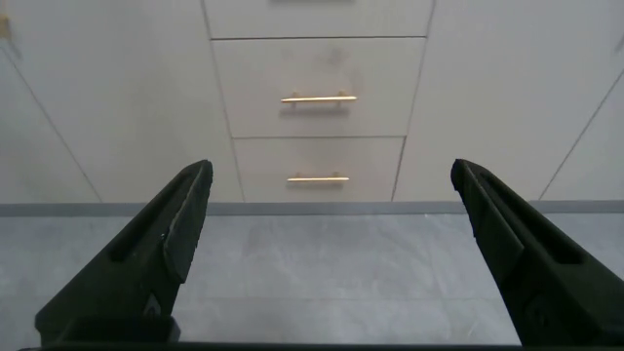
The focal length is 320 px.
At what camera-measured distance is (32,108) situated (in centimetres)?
70.9

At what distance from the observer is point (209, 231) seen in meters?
0.956

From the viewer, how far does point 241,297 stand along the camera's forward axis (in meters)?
0.799

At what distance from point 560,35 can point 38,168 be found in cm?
123.9

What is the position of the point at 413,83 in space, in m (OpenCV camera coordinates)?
(0.222, -0.190, 0.663)

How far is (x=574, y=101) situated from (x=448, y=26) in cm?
37.2

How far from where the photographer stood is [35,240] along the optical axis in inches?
37.15

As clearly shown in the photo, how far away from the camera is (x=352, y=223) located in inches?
38.70

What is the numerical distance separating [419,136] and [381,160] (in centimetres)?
10.7

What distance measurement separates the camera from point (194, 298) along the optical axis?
0.796m

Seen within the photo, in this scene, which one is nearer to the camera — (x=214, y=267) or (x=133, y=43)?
(x=133, y=43)

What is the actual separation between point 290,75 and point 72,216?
877 millimetres

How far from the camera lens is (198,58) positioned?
25.02 inches

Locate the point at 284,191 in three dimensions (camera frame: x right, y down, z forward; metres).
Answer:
(-0.066, 0.049, 0.871)

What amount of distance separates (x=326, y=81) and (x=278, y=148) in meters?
0.207

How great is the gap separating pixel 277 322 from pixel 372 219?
0.421 metres

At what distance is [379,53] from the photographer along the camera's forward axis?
621mm

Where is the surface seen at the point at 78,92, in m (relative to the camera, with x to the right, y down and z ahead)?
(-0.497, -0.177, 0.682)

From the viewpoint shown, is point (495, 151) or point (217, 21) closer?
point (217, 21)

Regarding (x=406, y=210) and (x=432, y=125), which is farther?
(x=406, y=210)

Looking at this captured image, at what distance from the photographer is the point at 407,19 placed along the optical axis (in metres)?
0.583
